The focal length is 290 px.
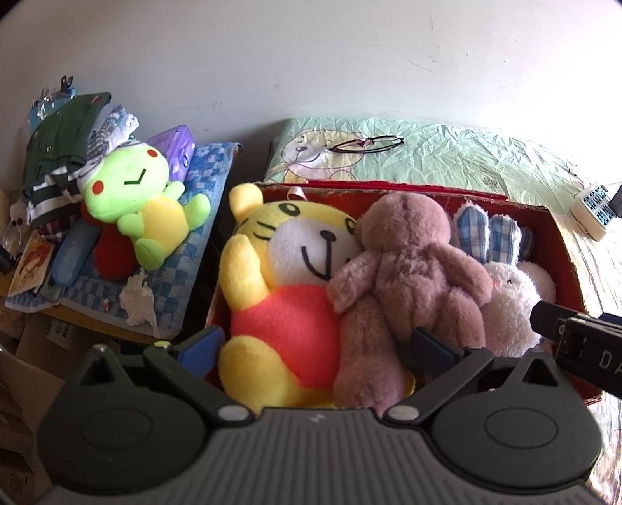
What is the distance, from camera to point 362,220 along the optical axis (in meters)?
0.20

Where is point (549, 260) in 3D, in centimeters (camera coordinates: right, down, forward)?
(21.9, 0.1, 21.4)

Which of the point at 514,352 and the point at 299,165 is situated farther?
the point at 299,165

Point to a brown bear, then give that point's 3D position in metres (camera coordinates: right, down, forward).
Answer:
[404, 272], at (0.048, 0.008, 0.163)

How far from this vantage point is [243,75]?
0.49 metres

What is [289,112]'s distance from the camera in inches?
21.98

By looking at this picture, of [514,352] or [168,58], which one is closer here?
[514,352]

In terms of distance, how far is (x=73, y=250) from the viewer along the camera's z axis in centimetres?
36.5

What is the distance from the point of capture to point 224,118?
575 mm

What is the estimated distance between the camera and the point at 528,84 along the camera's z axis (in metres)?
0.41

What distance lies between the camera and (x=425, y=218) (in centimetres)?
17.3

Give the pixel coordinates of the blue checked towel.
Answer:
(209, 169)

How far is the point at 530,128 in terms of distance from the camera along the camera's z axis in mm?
489

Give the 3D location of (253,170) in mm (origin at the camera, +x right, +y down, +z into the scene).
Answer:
(-171, -224, 697)

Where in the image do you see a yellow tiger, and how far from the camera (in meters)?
(288,288), 0.183 meters

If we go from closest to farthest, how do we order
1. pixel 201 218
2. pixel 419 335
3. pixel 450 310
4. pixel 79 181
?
pixel 419 335 → pixel 450 310 → pixel 79 181 → pixel 201 218

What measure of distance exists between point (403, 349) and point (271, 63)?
1.814ft

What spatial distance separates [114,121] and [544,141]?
96.1cm

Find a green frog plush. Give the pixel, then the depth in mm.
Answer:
(144, 210), 327 mm

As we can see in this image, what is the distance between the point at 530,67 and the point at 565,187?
0.855ft

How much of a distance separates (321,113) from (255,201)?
42.6 centimetres
